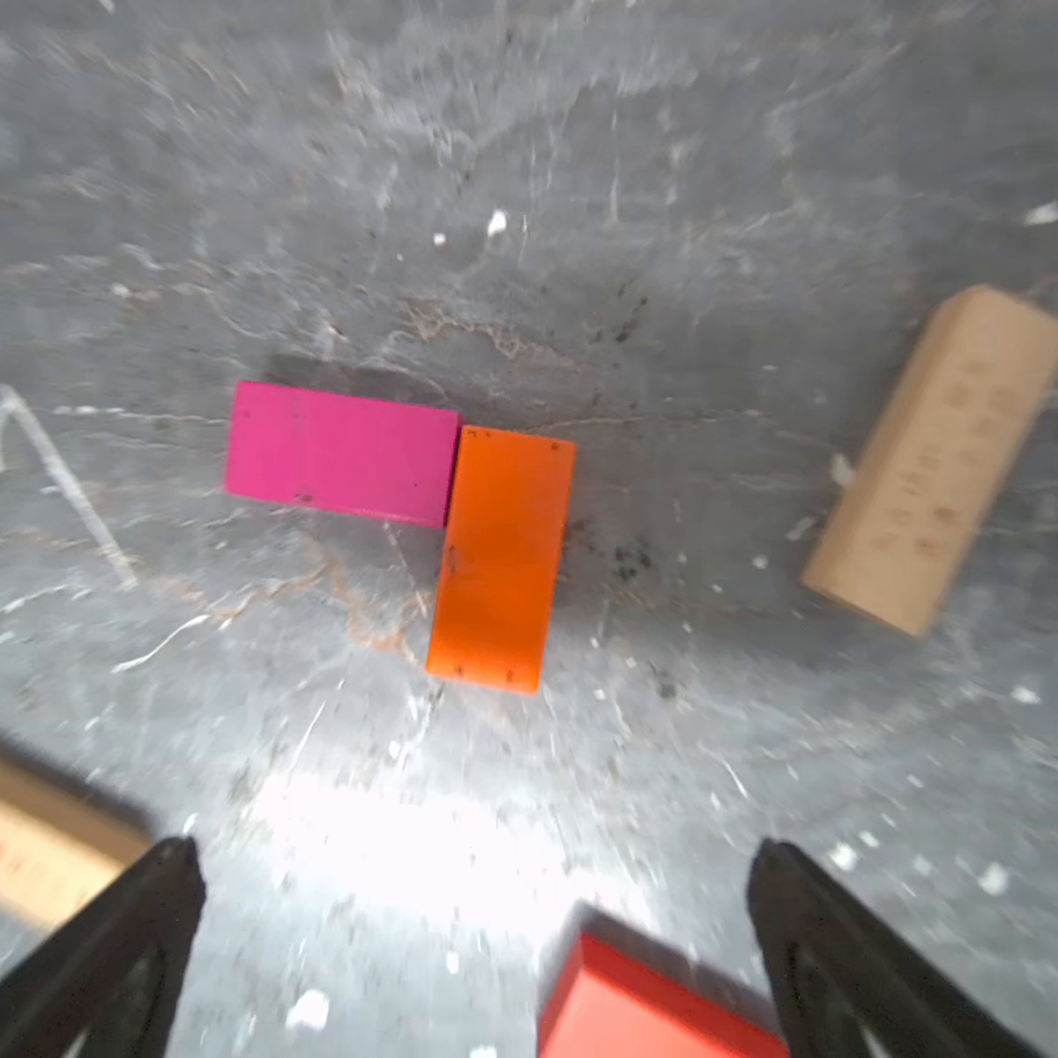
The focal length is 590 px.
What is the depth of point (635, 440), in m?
0.160
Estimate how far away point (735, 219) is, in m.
0.156
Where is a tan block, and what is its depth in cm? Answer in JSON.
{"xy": [985, 365], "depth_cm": 13.8}
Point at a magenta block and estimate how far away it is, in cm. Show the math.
Pixel: (338, 453)
Opposite edges: (231, 436), (452, 471)
Apparent size = √((452 − 231)² + (471 − 436)²) = 224 px
Actual size ≈ 5.9 cm
Depth = focal length × actual size / apparent size = 590 × 5.9 / 224 = 15.5 cm
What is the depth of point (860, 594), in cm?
14.2
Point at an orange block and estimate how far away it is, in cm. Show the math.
Pixel: (509, 504)
Opposite edges: (444, 551), (557, 568)
Apparent size = √((557 − 444)² + (568 − 551)²) = 114 px
Actual size ≈ 2.9 cm
Depth = focal length × actual size / apparent size = 590 × 2.9 / 114 = 15.0 cm
